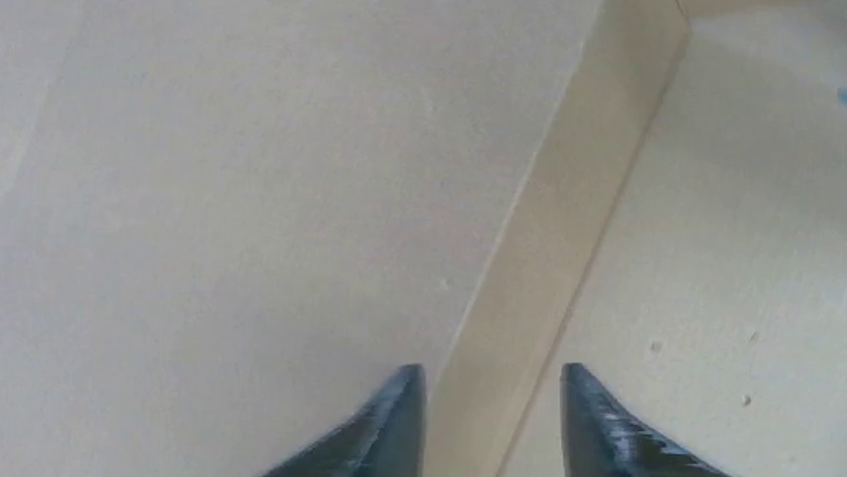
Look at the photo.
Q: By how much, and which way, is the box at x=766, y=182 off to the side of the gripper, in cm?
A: Close to 10.0cm to the right.
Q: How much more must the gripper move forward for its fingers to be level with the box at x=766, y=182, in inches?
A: 3.7in.
